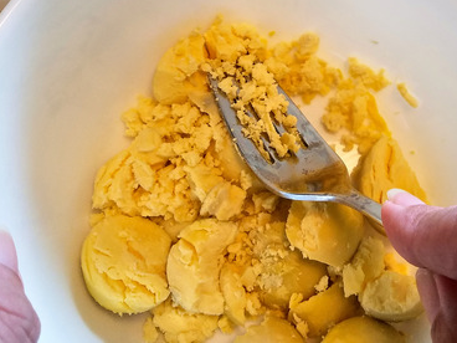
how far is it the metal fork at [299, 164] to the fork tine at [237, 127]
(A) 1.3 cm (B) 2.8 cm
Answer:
(B) 2.8 cm
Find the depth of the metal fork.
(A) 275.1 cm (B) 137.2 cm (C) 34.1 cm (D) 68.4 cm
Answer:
(C) 34.1 cm
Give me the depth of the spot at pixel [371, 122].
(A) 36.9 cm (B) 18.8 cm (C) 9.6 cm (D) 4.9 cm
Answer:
(A) 36.9 cm
